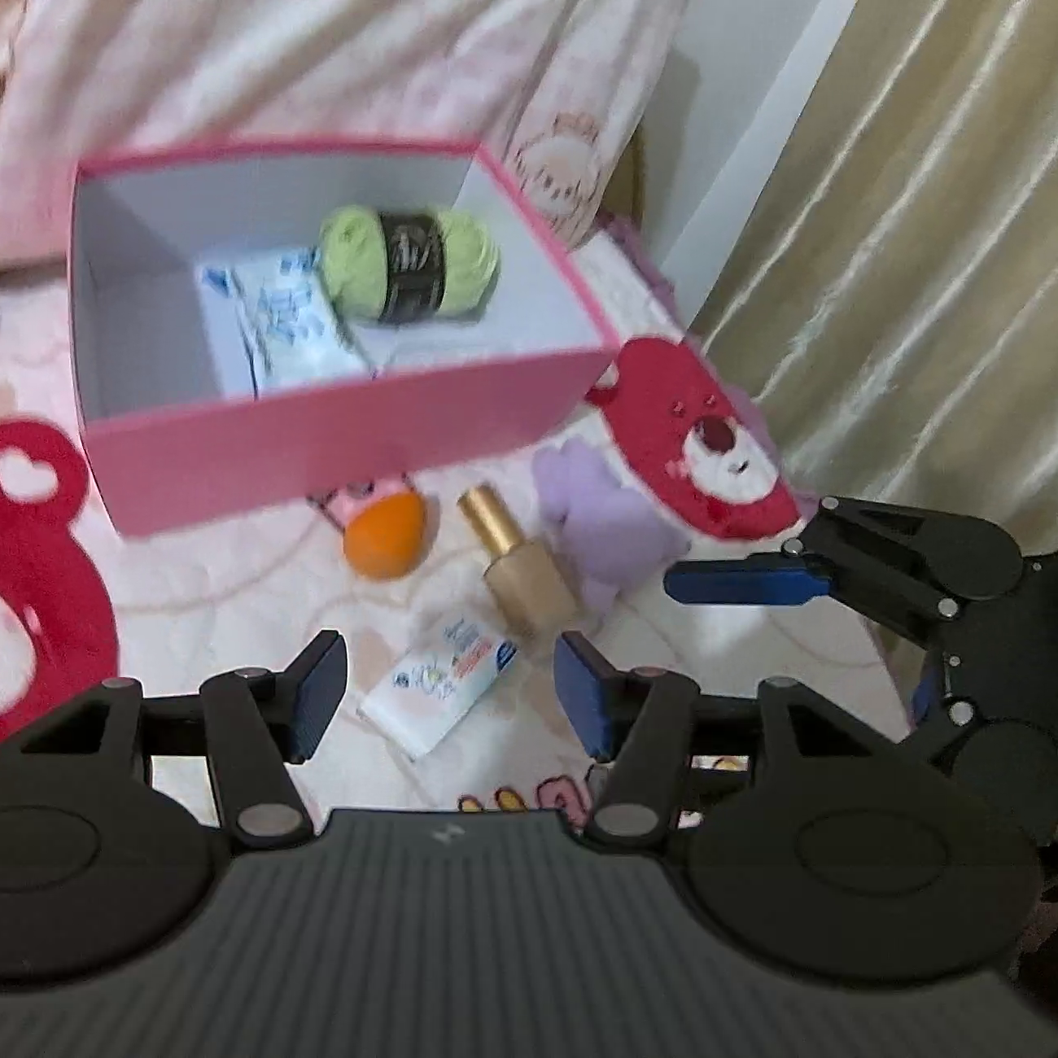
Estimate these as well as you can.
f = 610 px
<question>If the gripper ignored the item closer to the image's top edge, which of the green yarn ball or the orange egg-shaped sponge would it pick?</question>
<answer>The orange egg-shaped sponge</answer>
<question>Turn the image upside down: which of the orange egg-shaped sponge or the green yarn ball would now appear lower?</question>
<answer>The green yarn ball</answer>
